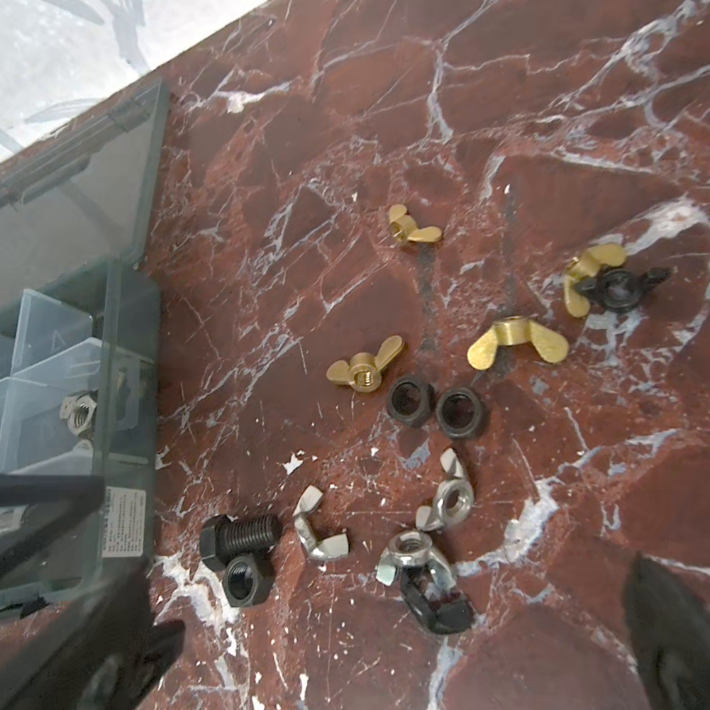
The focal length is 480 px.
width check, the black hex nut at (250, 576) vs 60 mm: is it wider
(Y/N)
N
